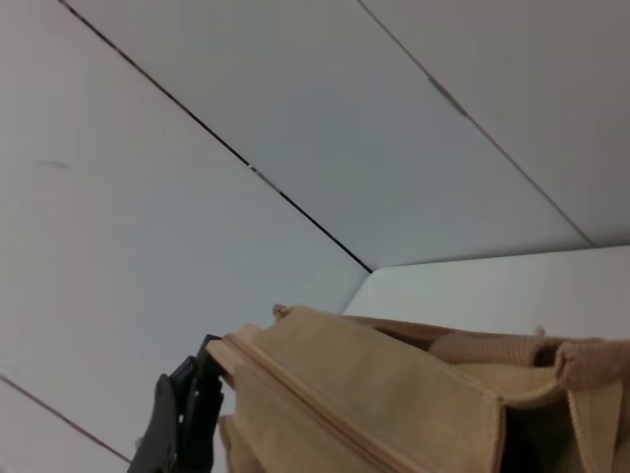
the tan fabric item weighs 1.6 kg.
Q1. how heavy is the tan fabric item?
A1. the tan fabric item weighs 1.6 kg.

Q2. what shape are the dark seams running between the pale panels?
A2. they're thin, straight lines.

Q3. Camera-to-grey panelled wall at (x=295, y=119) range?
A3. Approx. 68.4 centimeters

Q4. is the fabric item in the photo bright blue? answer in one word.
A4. no

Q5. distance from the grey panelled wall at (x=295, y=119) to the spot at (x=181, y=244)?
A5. Approx. 24.8 centimeters

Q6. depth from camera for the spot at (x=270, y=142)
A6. Approx. 76.8 centimeters

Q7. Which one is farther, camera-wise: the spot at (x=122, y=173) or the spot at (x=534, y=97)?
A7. The spot at (x=122, y=173)

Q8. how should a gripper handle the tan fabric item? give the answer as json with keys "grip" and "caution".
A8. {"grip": "pinch a fold or raised edge of the fabric", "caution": "it looks soft and may change shape, so lift slowly"}

